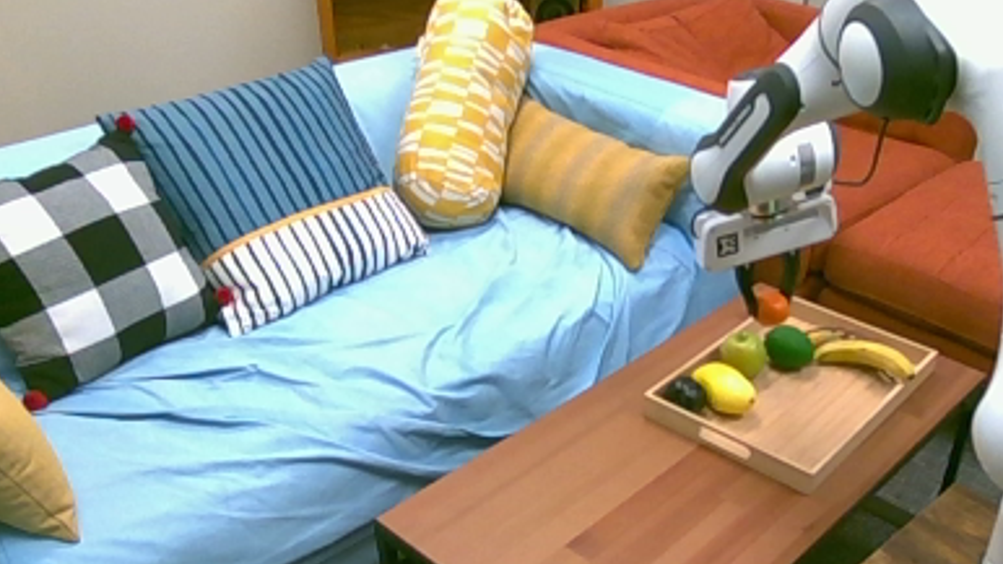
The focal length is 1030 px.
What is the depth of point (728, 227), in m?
1.360
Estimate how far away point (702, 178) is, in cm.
120.8
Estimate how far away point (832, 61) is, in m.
0.995
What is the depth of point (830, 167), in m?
1.221
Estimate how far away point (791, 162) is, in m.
1.199
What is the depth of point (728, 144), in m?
1.149
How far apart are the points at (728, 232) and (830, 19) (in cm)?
41.0
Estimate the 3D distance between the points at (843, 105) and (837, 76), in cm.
3.7
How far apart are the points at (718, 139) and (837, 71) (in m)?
0.194
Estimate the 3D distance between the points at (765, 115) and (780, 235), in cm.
33.1
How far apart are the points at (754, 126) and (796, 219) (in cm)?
31.1
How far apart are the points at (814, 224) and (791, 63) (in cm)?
38.8
